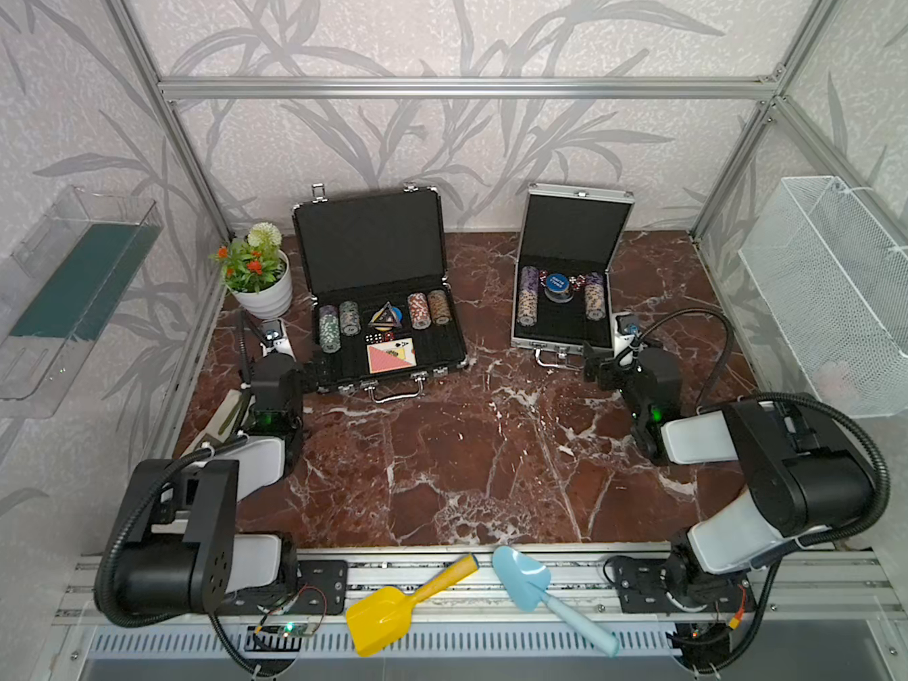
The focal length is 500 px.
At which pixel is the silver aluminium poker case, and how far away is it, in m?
(571, 238), 1.023 m
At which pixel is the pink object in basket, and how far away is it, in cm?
(829, 375), 75.3 cm
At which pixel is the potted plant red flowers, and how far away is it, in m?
(258, 273), 0.965 m
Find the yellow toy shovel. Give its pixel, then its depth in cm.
(380, 618), 72.0 cm
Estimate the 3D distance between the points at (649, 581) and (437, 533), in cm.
32.8
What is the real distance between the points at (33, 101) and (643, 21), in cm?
97.6
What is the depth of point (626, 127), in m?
1.060
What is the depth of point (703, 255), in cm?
124.3
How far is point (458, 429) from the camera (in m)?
0.911
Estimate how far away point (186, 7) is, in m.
0.860
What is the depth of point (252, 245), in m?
1.009
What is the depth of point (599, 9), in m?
0.875
